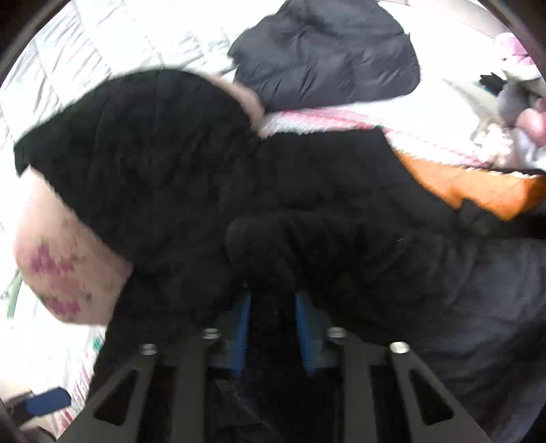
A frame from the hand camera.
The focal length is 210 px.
Who's closer to the camera, the surface at (346, 399) or the surface at (305, 352)? the surface at (346, 399)
Between the surface at (285, 306) and the surface at (317, 349), which is at greater depth? the surface at (285, 306)
I need the actual distance from the surface at (285, 306) to the surface at (284, 275), not the on-screen one. (in cm) around 2.0 cm
